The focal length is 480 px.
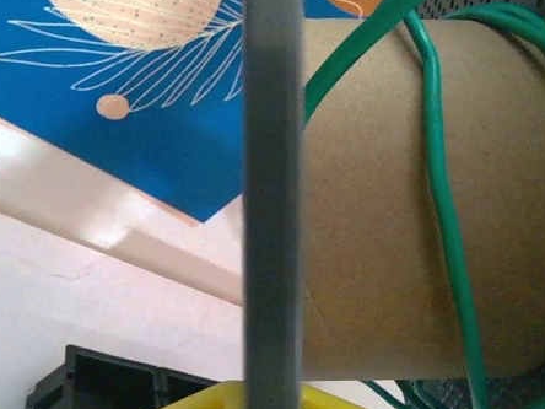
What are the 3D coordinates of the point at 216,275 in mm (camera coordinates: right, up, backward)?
(-98, -125, -841)

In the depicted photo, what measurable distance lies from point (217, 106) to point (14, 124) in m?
0.23

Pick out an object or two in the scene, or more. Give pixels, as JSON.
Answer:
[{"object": "cardboard core", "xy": [379, 216]}, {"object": "green cable", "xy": [441, 192]}]

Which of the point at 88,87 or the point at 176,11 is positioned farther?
the point at 88,87

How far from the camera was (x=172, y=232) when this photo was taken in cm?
73.2

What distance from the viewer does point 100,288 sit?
0.67m

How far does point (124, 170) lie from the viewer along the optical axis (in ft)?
2.04

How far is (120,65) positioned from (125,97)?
0.134 ft

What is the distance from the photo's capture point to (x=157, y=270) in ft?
2.60

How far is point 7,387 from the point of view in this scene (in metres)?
0.48

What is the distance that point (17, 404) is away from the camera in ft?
1.58

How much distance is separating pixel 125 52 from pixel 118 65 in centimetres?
1.8

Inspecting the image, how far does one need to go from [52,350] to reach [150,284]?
0.22 meters

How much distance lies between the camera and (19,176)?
587 millimetres

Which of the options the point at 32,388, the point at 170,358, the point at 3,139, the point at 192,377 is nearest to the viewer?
the point at 32,388

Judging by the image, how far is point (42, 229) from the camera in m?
0.65

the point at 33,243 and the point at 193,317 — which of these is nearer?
the point at 33,243

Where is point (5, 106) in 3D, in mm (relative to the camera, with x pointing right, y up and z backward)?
(-289, 106, -515)
